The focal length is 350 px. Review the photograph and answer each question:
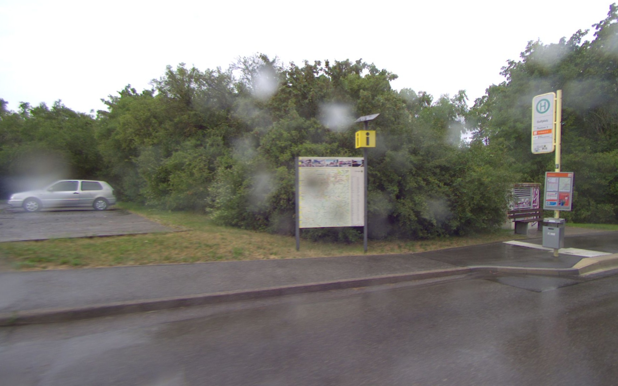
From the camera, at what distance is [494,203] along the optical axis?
9787 millimetres

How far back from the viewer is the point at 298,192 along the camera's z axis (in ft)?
25.0

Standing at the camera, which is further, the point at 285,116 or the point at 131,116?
the point at 131,116

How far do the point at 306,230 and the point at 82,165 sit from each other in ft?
73.7

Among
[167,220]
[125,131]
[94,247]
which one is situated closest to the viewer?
[94,247]

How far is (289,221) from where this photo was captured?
365 inches

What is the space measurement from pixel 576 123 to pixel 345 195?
2588 centimetres

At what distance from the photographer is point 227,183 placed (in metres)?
9.68

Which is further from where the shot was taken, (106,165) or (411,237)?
(106,165)

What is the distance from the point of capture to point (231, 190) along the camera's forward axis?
10122 mm

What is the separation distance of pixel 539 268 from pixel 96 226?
1020 cm

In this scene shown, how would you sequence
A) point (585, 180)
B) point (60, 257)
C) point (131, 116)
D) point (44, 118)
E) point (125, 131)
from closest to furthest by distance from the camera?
point (60, 257) < point (131, 116) < point (125, 131) < point (585, 180) < point (44, 118)

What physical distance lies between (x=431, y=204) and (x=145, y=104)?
1415 cm

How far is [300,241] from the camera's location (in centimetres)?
835

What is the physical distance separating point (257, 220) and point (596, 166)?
2128 centimetres

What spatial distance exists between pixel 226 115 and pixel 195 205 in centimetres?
523

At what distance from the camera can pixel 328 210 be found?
7728 mm

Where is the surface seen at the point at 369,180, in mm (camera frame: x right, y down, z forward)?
(1572, -309, 8968)

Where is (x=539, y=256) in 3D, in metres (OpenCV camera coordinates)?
(5.24, 1.38, 7.76)

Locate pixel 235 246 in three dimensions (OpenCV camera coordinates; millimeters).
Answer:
(-1469, 1032, 6987)

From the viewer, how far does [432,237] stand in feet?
31.6

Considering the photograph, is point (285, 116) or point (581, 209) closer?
point (285, 116)

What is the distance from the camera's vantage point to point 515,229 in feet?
38.0
